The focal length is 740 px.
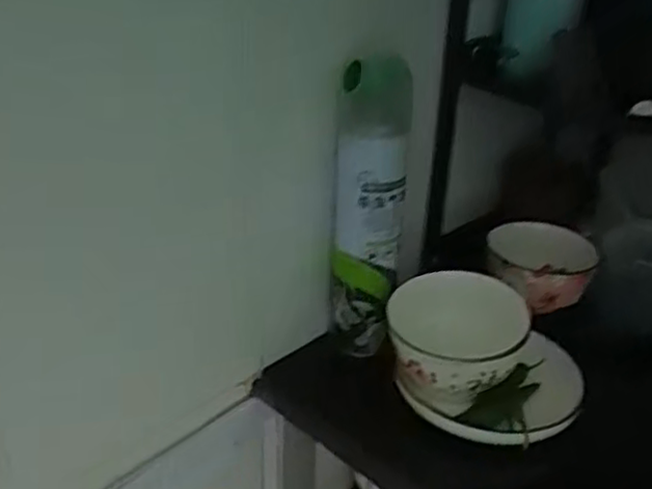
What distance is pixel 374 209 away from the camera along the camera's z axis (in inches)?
27.78

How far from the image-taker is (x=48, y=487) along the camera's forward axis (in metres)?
0.617

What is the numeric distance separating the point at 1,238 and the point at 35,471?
0.854 ft

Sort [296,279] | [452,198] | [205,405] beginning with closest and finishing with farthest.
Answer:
[205,405] → [296,279] → [452,198]

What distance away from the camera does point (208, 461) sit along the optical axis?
0.712 m

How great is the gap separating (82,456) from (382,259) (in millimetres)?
322

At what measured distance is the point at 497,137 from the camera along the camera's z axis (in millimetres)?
871

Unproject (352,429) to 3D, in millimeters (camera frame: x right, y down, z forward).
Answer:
(27, 191, 765)

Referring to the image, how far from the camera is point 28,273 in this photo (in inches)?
18.71

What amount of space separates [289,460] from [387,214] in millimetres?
287

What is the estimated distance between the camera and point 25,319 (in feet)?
1.682

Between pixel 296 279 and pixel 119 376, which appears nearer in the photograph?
pixel 119 376

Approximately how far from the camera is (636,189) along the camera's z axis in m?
0.816

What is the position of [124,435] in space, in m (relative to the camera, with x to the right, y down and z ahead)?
(-0.171, 0.162, 0.627)

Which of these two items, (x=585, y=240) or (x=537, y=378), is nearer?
(x=537, y=378)

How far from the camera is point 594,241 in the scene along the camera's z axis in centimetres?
83.7

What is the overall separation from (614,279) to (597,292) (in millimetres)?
22

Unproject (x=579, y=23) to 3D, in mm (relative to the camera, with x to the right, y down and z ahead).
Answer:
(254, -221, 738)

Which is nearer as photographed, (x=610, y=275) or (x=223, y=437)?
(x=223, y=437)

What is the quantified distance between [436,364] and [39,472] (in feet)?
1.140

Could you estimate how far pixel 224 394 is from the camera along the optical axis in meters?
0.716

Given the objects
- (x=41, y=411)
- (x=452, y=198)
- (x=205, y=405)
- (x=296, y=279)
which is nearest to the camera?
(x=41, y=411)

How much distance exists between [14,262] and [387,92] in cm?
35.5
